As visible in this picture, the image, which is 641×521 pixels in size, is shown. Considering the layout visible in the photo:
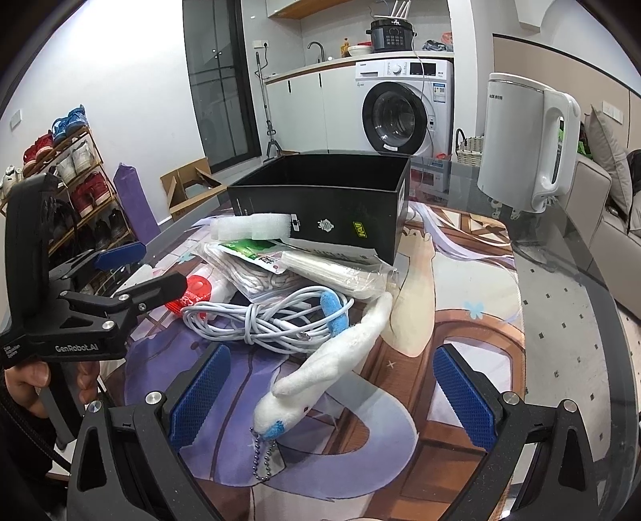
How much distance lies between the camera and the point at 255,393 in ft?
0.468

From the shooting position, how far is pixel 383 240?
209 mm

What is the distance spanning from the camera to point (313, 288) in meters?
0.159

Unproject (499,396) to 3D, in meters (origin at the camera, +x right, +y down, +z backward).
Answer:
(0.058, 0.041, -0.064)

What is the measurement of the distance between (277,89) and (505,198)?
2262 millimetres

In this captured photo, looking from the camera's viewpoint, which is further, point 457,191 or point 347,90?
point 347,90

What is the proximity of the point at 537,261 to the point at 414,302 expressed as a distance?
1084mm

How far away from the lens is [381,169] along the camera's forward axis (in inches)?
10.76

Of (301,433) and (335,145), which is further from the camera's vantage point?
(335,145)

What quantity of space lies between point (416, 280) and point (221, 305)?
0.159 m

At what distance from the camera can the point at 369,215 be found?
19.8 cm

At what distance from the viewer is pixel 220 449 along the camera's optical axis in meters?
0.112

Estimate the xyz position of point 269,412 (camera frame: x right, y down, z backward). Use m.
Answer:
(-0.030, 0.065, -0.103)

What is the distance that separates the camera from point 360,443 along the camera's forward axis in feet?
0.377

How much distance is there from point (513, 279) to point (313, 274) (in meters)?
0.192

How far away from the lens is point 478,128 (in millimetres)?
941

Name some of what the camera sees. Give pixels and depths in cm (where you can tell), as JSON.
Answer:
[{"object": "coiled white cable", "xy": [261, 321]}, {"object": "green-and-white packet", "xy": [250, 251], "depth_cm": 19.2}, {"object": "shoe rack", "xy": [76, 180]}, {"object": "glass table", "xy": [569, 305]}, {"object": "white electric kettle", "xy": [525, 144]}, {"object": "open black box", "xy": [333, 200], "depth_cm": 20.1}]

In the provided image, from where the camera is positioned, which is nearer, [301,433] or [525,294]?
[301,433]
